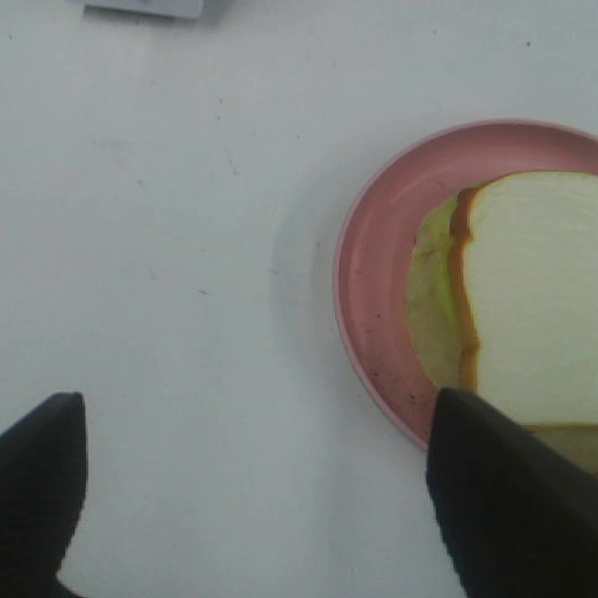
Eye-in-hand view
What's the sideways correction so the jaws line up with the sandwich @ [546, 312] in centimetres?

14.3 centimetres right

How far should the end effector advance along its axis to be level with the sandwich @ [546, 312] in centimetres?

17.3 centimetres

